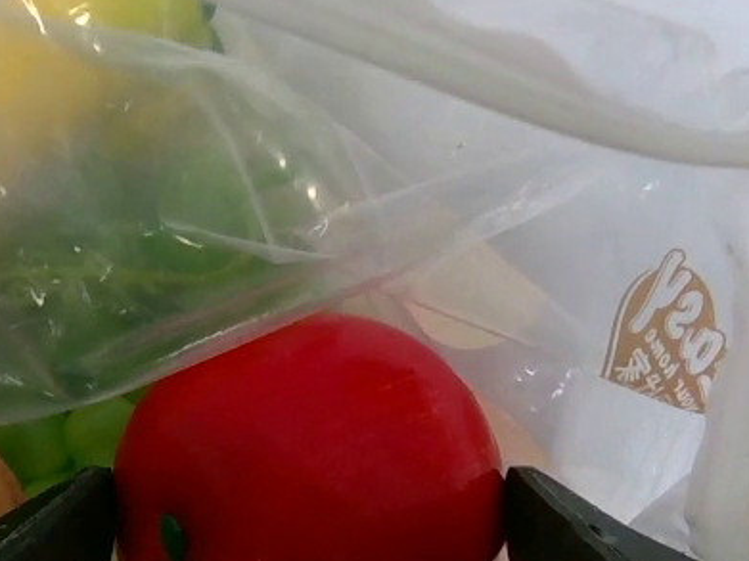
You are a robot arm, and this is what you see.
Would a 20 centimetres advance along the gripper axis move the fingertips beyond the level of the zip strip located at (483, 50)?
Answer:
yes
Is the gap between the gripper fingertips and the red tomato located at (311, 491) larger than 6 centimetres, measured in a straight line?
Answer:
no
Relative to the gripper, is the zip strip located at (483, 50) on the right?
Answer:
yes
The red tomato located at (311, 491) won't move. To reach it, does the zip strip located at (483, 50) go up or down in the image?
Answer:
down
